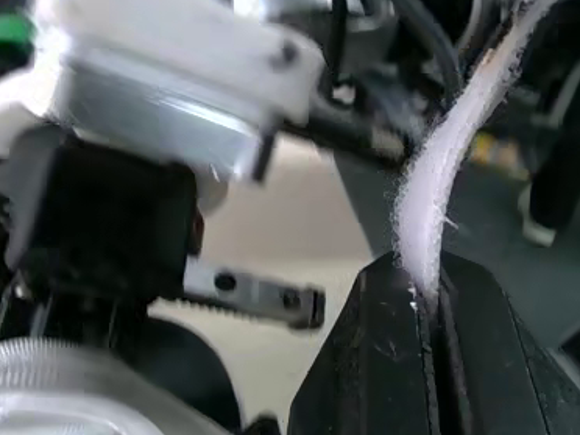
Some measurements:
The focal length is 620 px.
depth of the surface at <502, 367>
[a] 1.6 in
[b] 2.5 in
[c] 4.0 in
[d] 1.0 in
b
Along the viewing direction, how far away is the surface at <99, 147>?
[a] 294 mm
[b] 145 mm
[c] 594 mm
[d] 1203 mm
b
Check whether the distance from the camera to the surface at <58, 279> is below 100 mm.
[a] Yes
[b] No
b
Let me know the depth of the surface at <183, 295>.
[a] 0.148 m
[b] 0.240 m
a
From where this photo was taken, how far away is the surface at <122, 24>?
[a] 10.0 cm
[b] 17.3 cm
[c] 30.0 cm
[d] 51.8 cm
a
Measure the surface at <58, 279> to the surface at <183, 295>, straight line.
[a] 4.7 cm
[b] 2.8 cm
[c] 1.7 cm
b
